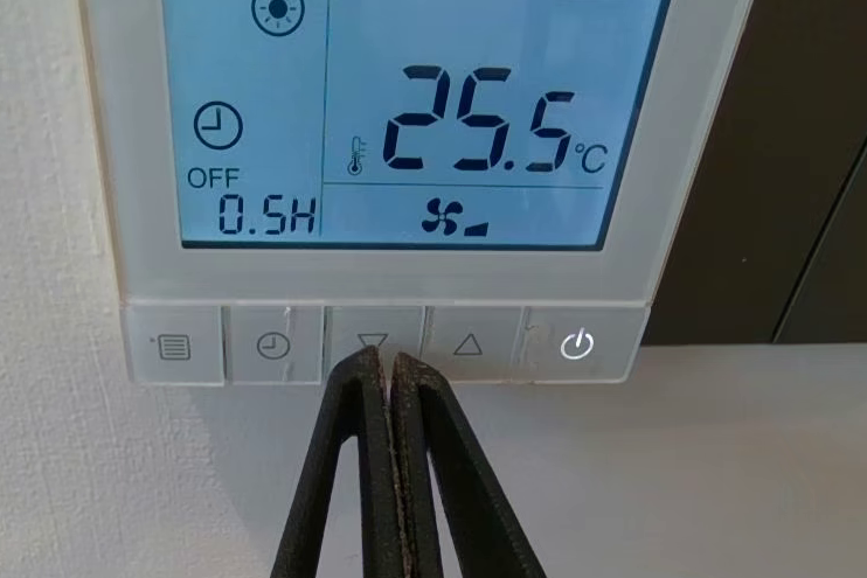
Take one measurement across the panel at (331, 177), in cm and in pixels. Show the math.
Real size ≈ 8.1 cm
Endpoints: (103, 177), (693, 177)
Size in pixels = 693 − 103 = 590 px
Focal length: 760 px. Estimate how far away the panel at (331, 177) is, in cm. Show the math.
Depth = focal length × real size / size in pixels = 760 × 8.1 / 590 = 10.4 cm
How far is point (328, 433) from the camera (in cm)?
11.0
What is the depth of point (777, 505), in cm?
17.1
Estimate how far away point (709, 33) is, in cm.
9.4
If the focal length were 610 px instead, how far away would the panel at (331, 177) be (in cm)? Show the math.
Depth = focal length × real size / size in pixels = 610 × 8.1 / 590 = 8.4 cm
